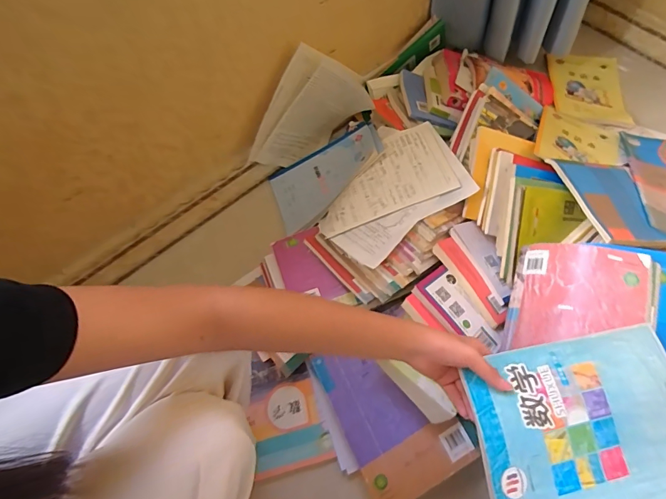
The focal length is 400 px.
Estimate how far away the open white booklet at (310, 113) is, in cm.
83.4
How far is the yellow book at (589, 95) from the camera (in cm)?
96.3
